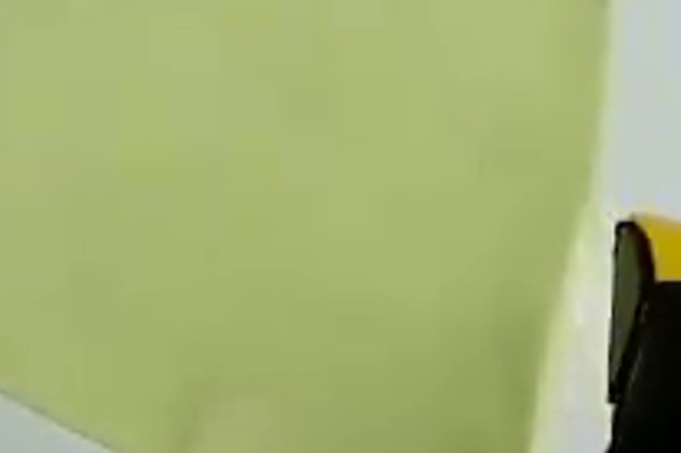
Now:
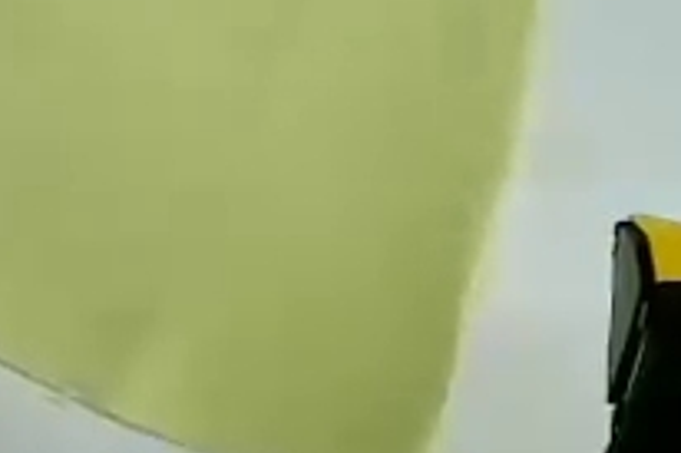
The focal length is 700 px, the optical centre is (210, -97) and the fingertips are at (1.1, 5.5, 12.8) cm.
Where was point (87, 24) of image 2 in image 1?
[149, 65]
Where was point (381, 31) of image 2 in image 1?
[453, 76]
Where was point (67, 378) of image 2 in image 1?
[117, 436]
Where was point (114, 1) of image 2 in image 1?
[177, 42]
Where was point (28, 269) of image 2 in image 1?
[77, 320]
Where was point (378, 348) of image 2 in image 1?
[447, 404]
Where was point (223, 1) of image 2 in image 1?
[290, 45]
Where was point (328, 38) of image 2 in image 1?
[400, 83]
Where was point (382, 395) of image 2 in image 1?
[448, 450]
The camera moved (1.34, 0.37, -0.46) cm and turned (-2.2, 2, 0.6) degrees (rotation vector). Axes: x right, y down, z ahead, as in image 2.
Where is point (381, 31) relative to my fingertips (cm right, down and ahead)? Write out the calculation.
Same point in image 1: (453, 76)
Lens distortion: too large to triangulate
Estimated depth ≈ 19.6 cm
Right of the camera ≈ 5.0 cm
Down from the camera ≈ 3.7 cm
From the fingertips = (right, down, depth) - fingertips = (5.0, 3.7, 19.6) - (1.1, 5.5, 12.8) = (3.9, -1.8, 6.8) cm
Is that point where the fingertips would close? no
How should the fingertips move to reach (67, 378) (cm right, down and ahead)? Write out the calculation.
Same point in image 1: (117, 436)
Lens distortion: too large to triangulate
Estimated depth ≈ 13.8 cm
Right of the camera ≈ -3.4 cm
Down from the camera ≈ 11.5 cm
From the fingertips = (right, down, depth) - fingertips = (-3.4, 11.5, 13.8) - (1.1, 5.5, 12.8) = (-4.5, 6.0, 1.0) cm
Is that point where the fingertips would close? no
